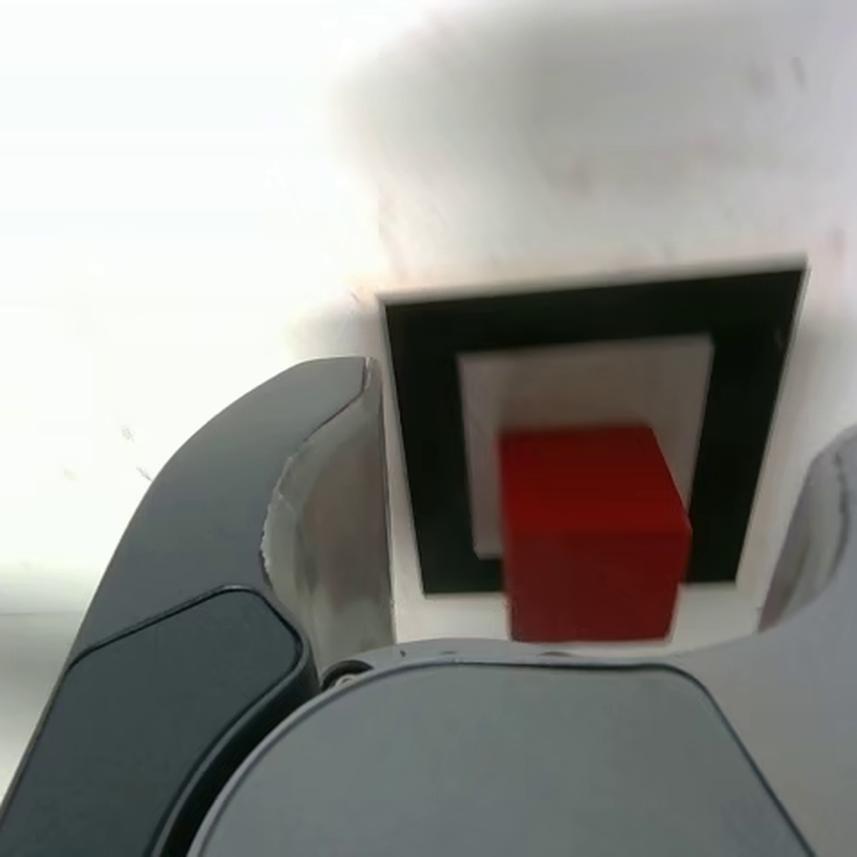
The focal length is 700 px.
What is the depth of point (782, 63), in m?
0.133
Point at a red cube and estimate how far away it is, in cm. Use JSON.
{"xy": [595, 518], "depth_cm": 15.7}
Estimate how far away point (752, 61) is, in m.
0.134
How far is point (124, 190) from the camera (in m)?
0.158
